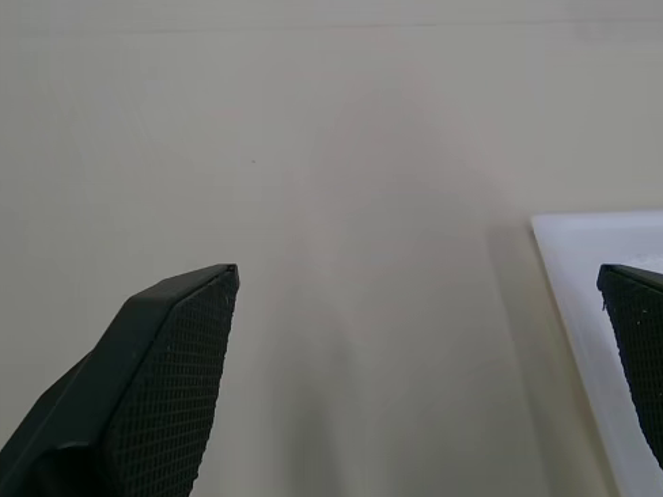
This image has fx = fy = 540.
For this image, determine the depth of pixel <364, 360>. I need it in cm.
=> 16.2 cm.
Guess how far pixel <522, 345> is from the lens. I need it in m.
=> 0.164 m.
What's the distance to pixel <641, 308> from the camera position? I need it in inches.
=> 3.3 in.
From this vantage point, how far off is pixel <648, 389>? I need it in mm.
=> 83 mm.
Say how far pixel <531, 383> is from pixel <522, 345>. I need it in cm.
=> 1.3 cm.
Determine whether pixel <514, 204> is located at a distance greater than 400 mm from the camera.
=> No.
